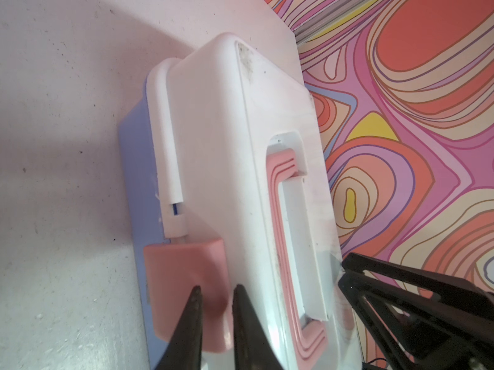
### If the screen darkens row by row starting at the bottom, which of the tool kit @ (223, 144) or the pink latch @ (184, 266) goes dark first? Return JSON.
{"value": "the pink latch"}

### Were the photo printed and hung upside down on a wall, which of the pink latch @ (184, 266) or the tool kit @ (223, 144) would be seen nearer the ceiling? Return JSON.
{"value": "the pink latch"}

